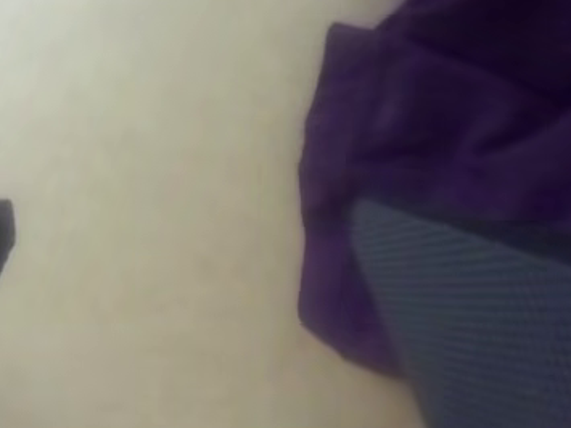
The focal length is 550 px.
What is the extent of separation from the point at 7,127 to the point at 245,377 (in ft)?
0.376

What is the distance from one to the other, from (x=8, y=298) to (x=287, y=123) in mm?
110

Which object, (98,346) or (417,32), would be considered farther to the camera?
(98,346)

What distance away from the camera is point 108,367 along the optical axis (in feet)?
0.569

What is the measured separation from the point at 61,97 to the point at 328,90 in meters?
0.087

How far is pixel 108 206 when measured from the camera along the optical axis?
0.561ft

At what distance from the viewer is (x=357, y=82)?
0.519 ft

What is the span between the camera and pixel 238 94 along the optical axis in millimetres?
173

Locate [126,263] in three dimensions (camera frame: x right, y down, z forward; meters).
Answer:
(-0.050, 0.017, 0.172)

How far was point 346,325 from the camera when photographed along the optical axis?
0.557ft

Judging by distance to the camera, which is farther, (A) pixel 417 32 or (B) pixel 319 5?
(B) pixel 319 5

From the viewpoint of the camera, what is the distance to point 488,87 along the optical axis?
0.145 metres

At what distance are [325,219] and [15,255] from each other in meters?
0.101

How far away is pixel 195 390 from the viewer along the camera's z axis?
0.577 ft

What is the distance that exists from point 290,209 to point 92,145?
67mm

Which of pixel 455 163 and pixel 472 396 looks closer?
pixel 472 396

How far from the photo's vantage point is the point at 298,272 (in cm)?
17.7

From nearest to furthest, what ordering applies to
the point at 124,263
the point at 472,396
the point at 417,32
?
the point at 472,396 < the point at 417,32 < the point at 124,263

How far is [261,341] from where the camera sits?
177 millimetres

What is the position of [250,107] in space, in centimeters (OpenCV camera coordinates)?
(-1.1, -3.4, 17.3)

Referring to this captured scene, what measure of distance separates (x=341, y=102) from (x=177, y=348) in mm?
93

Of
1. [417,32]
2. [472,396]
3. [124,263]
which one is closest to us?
[472,396]

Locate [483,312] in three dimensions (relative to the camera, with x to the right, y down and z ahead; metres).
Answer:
(0.028, 0.015, 0.075)
